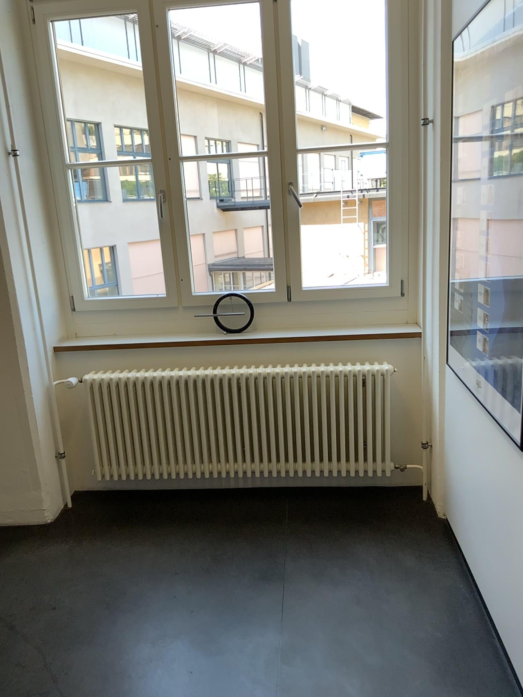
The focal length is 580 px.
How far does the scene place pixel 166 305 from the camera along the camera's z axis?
3279mm

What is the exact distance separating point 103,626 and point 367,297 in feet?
6.66

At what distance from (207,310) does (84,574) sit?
57.8 inches

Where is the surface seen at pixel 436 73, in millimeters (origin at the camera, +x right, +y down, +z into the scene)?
(731, -1114, 2418)

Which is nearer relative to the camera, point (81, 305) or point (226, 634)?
point (226, 634)

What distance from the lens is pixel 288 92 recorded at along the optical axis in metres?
2.94

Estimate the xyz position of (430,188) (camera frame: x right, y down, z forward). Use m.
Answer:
(0.75, -0.67, 2.55)

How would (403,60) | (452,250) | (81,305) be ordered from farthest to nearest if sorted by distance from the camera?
(81,305) > (403,60) > (452,250)

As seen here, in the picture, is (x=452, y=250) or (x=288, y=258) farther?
(x=288, y=258)

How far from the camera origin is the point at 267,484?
10.6 ft

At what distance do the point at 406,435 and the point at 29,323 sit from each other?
2.04 m

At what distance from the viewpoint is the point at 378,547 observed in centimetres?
265

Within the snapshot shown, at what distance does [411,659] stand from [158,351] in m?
1.91

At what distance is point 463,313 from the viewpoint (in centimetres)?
216

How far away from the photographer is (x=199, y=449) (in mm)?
3115

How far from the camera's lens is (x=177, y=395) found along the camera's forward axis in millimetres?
3031

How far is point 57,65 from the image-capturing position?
3.02 m

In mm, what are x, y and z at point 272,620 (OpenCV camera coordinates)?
(46, 1075, 2227)

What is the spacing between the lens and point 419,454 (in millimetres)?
3125

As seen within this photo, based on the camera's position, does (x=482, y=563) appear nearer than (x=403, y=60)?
Yes

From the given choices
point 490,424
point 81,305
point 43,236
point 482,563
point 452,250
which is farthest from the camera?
point 81,305

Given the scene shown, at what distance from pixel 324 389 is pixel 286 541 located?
2.52 feet

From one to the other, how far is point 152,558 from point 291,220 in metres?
1.81
